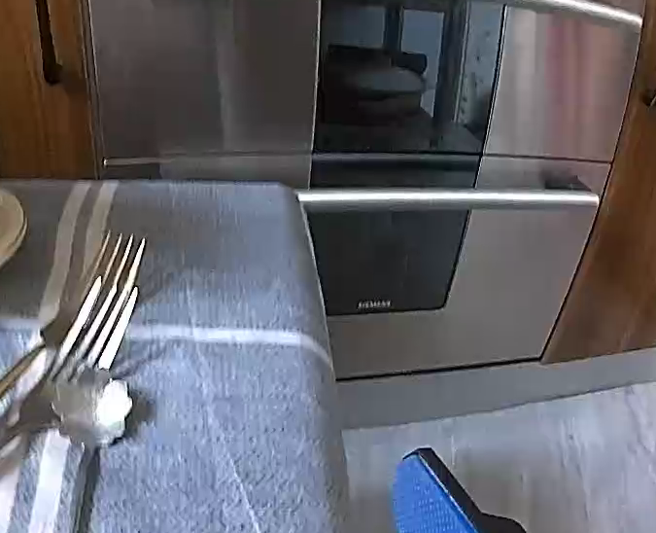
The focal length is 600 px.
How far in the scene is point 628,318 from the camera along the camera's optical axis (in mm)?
873

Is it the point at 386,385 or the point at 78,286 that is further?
the point at 386,385

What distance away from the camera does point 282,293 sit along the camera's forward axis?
25.9 centimetres

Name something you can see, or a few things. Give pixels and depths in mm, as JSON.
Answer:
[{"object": "steel oven", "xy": [361, 67], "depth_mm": 546}]

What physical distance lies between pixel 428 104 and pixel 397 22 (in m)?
0.092

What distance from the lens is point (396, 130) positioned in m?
0.596

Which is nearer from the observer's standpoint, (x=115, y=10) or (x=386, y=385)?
(x=115, y=10)

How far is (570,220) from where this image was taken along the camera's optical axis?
0.719m

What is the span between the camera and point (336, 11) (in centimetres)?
50.8

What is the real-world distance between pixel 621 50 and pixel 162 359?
62.7 cm

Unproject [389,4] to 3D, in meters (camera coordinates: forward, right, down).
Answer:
(0.517, 0.069, -0.237)

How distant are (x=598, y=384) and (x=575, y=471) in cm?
18.3

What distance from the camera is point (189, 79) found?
1.658ft

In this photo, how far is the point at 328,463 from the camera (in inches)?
7.54

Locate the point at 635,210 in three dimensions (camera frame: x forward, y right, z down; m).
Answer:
(0.740, 0.428, -0.077)

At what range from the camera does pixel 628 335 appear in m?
0.901

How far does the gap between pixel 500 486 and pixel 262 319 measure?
692 millimetres

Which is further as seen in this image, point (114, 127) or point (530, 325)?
point (530, 325)
